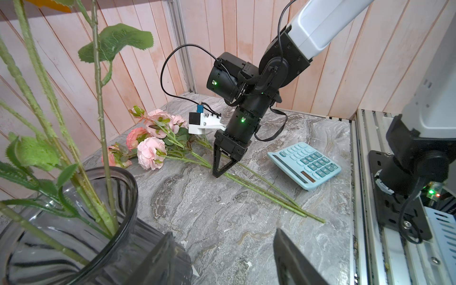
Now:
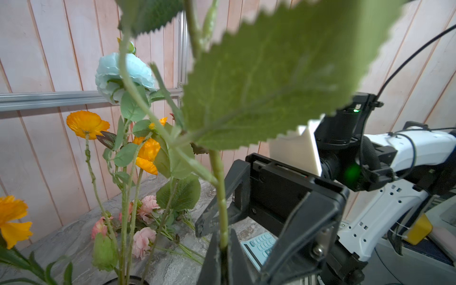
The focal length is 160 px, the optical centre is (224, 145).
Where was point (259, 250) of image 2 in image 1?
[292, 159]
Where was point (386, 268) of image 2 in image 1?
out of view
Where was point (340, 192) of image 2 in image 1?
moved
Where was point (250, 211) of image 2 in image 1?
moved
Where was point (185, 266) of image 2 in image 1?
[204, 183]
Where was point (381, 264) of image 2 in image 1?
out of view
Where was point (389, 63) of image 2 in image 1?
out of view
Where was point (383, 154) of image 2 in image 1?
out of view
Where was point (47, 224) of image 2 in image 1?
hidden
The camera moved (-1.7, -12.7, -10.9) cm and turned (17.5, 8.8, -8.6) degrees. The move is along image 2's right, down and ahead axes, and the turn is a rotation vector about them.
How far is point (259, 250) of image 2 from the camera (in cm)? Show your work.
Same point in image 1: (292, 159)
Lens distortion: small, but non-square pixels can throw off triangulation
Depth ~ 48.0 cm
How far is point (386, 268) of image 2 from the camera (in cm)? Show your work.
Same point in image 1: out of view, so can't triangulate
Depth ~ 50.6 cm
